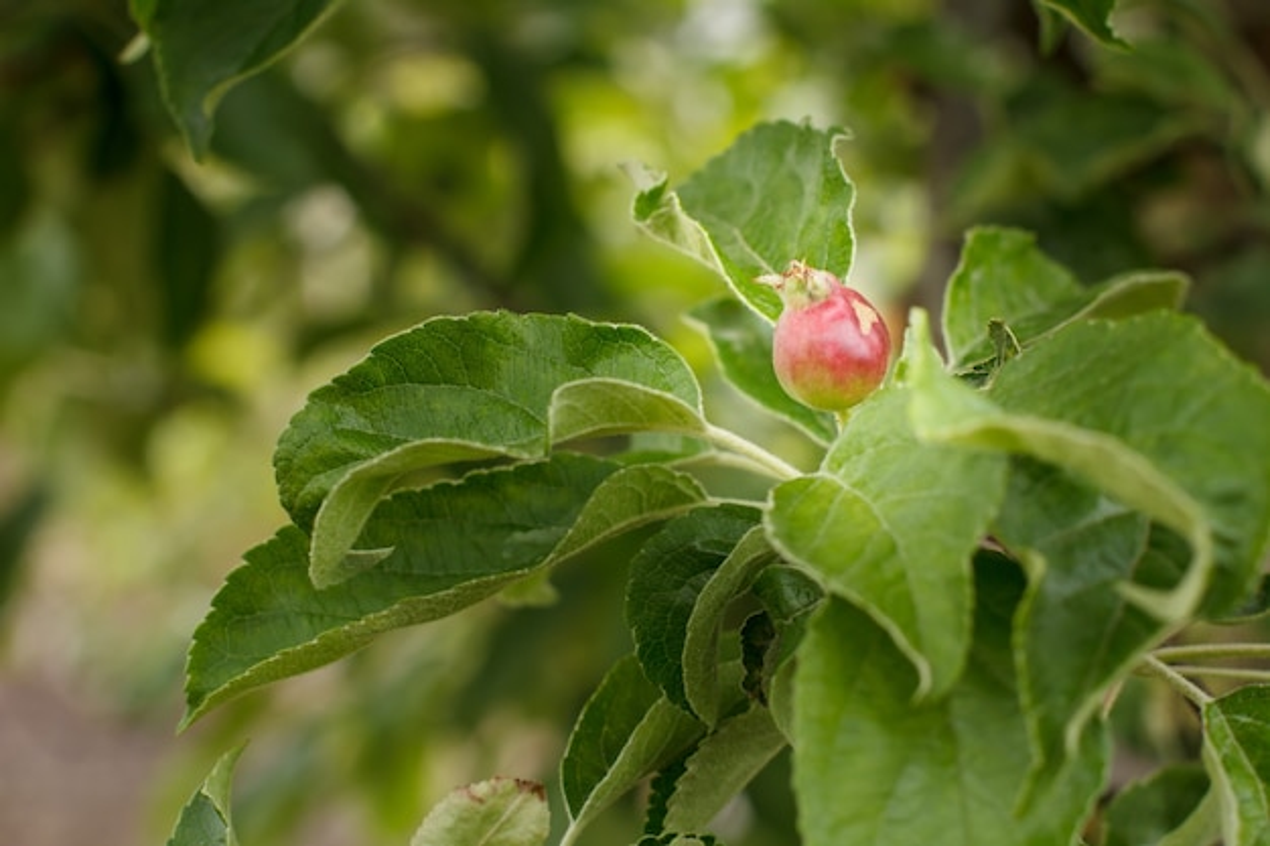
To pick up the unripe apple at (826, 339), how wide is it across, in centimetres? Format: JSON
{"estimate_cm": 1.8}
